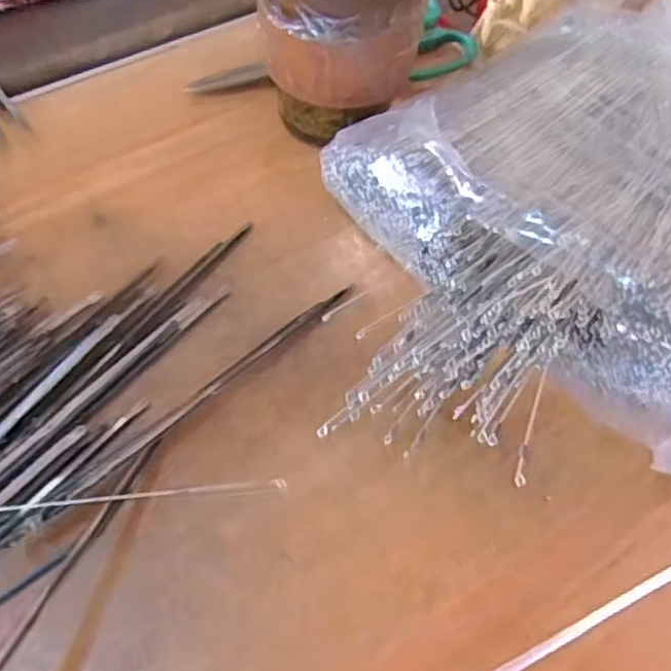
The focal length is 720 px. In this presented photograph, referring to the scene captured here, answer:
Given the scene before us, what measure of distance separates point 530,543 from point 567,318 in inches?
3.68

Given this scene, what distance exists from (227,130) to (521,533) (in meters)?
0.274

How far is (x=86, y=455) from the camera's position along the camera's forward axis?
0.304 m

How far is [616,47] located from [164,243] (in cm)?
26.1

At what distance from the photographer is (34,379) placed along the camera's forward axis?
31.3cm

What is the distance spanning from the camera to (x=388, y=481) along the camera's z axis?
0.998 feet

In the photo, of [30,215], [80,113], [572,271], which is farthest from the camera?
[80,113]

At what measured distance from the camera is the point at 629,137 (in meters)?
0.335

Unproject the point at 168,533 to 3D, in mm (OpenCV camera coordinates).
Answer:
(-68, 81, 295)

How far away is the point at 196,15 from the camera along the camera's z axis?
1.542ft

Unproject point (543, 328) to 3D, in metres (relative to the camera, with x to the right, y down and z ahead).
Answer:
(0.079, -0.003, 0.272)

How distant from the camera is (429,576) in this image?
285mm

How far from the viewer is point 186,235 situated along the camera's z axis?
372 mm

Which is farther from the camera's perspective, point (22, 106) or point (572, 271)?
point (22, 106)

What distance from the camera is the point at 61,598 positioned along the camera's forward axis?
276 mm

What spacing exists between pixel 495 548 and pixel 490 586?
0.049 feet

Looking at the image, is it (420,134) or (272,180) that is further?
(272,180)

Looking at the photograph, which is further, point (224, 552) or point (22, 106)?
point (22, 106)

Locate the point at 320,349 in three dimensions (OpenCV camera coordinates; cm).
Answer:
(-0.7, 0.6, 33.5)

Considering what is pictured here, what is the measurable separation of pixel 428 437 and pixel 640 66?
22.4 centimetres

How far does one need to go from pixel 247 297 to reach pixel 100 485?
0.114 metres

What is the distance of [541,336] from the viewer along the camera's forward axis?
271mm

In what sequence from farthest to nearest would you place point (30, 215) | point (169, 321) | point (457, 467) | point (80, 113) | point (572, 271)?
1. point (80, 113)
2. point (30, 215)
3. point (169, 321)
4. point (457, 467)
5. point (572, 271)
